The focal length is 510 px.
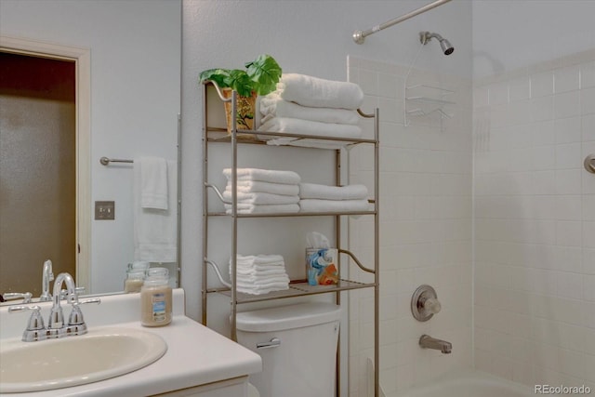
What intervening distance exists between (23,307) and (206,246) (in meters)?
0.58

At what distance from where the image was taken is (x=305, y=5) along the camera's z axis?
202cm

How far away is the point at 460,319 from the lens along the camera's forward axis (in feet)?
8.26

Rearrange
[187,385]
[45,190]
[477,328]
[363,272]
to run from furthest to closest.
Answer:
1. [477,328]
2. [363,272]
3. [45,190]
4. [187,385]

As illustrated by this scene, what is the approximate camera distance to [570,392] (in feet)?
7.07

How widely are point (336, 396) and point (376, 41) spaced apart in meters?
1.50

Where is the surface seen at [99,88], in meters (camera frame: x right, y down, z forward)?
(-0.62, -0.34, 1.59)

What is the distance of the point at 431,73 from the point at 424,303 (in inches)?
42.3

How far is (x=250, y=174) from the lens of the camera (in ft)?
5.32

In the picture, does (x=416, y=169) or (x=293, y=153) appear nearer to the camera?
(x=293, y=153)

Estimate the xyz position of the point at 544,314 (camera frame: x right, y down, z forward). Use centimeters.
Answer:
(109, 52, 226)

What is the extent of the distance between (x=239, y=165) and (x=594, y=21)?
1573 mm

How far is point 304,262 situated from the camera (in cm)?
201

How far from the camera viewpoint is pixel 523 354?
2.34m

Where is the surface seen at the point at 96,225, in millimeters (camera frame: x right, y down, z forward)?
(-630, 84, 1595)

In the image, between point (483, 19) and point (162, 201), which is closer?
point (162, 201)

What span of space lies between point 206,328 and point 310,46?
1162 millimetres

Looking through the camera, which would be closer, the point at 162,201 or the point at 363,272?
the point at 162,201

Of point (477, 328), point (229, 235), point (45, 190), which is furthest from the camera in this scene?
point (477, 328)

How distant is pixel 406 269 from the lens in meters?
2.32

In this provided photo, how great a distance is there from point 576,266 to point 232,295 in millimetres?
1480

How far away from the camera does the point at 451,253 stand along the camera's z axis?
248cm

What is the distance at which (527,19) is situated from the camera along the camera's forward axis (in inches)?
92.4
